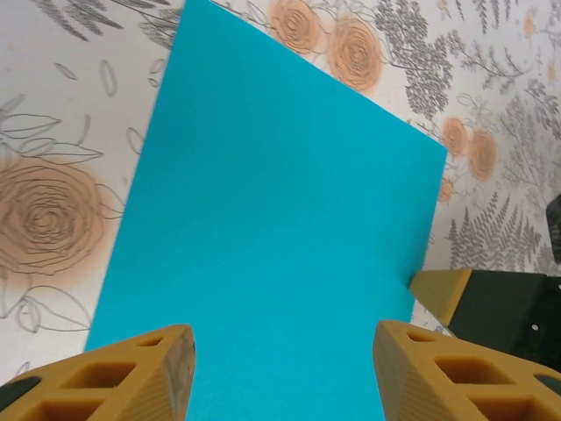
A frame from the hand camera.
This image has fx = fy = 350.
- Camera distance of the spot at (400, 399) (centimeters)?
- About 7.5 cm.
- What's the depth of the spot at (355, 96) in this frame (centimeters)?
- About 19.5 cm.
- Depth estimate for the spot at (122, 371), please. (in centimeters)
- About 7.2 cm.
